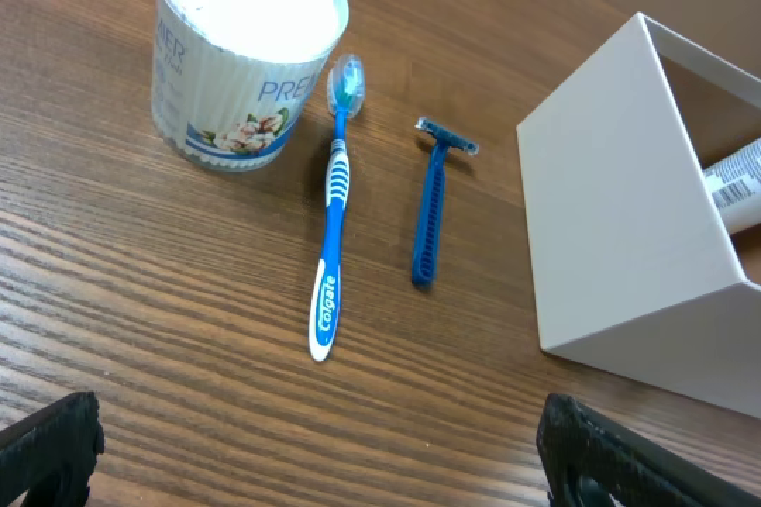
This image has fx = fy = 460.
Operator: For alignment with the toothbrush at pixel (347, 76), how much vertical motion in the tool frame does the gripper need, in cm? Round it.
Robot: 5 cm up
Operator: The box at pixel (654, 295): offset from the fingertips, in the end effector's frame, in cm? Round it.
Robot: 15 cm to the right, 3 cm down and 11 cm forward
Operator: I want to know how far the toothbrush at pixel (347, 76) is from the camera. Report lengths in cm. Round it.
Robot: 27 cm
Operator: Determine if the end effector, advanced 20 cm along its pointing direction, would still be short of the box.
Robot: No
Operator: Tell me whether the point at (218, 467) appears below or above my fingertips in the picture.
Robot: Below
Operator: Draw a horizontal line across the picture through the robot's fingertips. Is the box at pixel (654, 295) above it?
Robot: Yes
